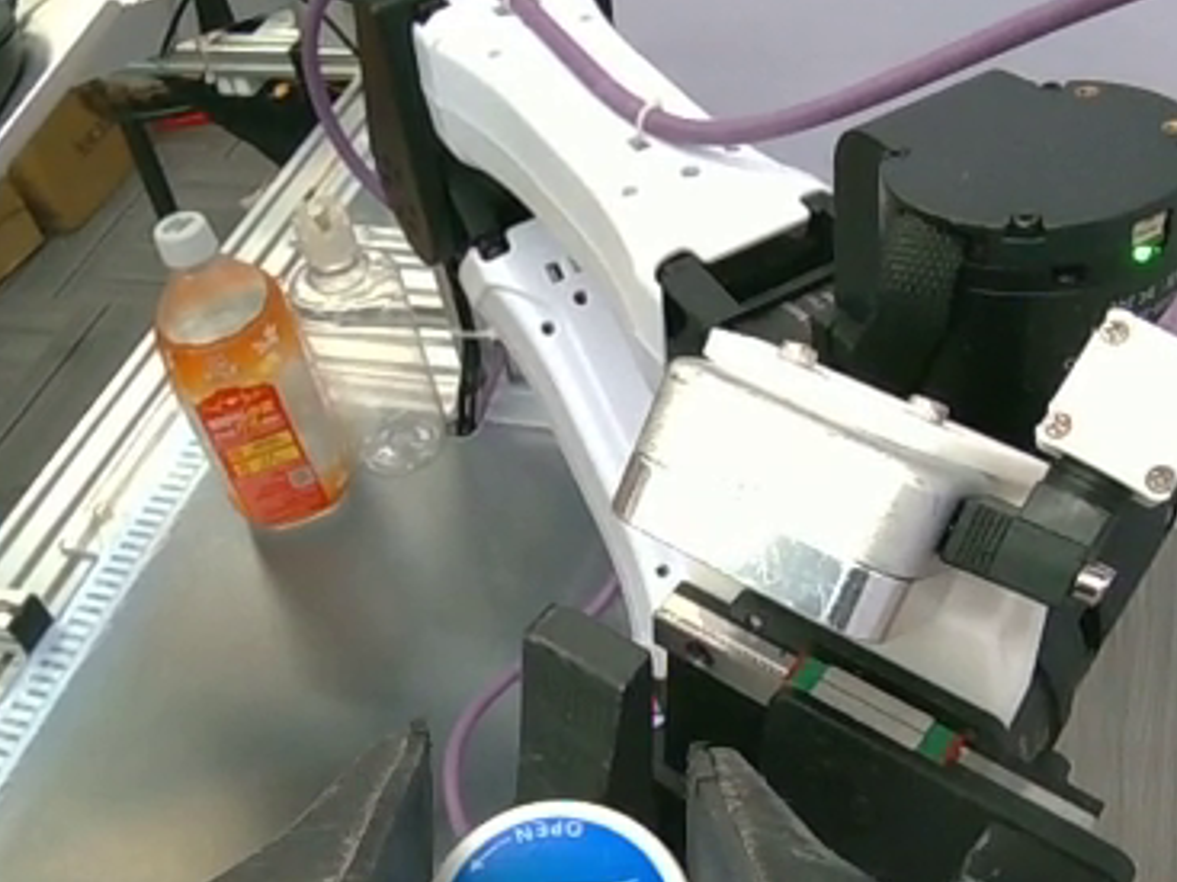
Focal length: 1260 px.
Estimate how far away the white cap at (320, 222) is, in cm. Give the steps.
Physical size ≈ 4.3 cm
Endpoints: (311, 194), (337, 270)
Size in pixels = √((337 - 311)² + (270 - 194)²) = 80 px
Depth = focal length · physical size / size in pixels = 1260 · 4.3 / 80 = 67.7 cm
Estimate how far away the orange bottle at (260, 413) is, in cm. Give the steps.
Physical size ≈ 19.6 cm
Endpoints: (176, 216), (306, 520)
Size in pixels = √((306 - 176)² + (520 - 216)²) = 331 px
Depth = focal length · physical size / size in pixels = 1260 · 19.6 / 331 = 74.6 cm
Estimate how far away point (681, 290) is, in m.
0.32
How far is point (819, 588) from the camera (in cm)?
15.5
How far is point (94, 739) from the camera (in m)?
0.73
